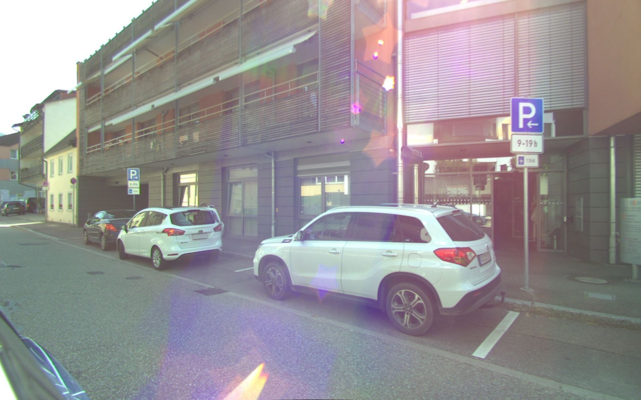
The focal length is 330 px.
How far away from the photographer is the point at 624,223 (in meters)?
7.62

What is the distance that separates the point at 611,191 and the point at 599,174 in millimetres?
453

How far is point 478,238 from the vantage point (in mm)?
4230

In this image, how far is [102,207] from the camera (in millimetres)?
22596

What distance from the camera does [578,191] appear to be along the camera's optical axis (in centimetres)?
911

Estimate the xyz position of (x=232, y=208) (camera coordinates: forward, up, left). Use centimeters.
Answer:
(1451, -40, 360)

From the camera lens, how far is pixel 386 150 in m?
9.20

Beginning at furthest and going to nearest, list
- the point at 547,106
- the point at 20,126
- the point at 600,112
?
the point at 20,126, the point at 600,112, the point at 547,106

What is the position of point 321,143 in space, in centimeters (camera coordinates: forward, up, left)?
(1022, 164, -19)

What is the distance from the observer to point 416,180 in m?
9.86

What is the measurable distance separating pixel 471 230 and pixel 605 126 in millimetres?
5570

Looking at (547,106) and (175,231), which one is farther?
(175,231)

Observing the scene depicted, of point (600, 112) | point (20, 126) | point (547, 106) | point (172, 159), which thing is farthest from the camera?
point (20, 126)

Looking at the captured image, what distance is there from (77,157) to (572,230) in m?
26.2

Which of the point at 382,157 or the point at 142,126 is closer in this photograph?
the point at 382,157

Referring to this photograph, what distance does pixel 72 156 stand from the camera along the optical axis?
22538mm

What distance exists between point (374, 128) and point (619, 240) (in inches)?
241

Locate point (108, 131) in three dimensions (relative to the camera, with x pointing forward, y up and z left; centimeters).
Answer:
(2146, 424, 1337)

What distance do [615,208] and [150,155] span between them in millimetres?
16346

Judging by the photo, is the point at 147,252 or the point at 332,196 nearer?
the point at 147,252

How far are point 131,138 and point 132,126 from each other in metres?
0.70

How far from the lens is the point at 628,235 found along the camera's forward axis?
7.55 meters

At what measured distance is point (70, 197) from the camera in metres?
23.3
